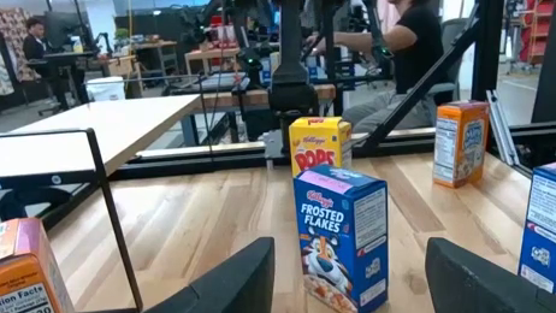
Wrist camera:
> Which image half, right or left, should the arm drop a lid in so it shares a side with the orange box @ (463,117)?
right
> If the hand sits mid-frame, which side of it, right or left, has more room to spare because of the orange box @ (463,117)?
left
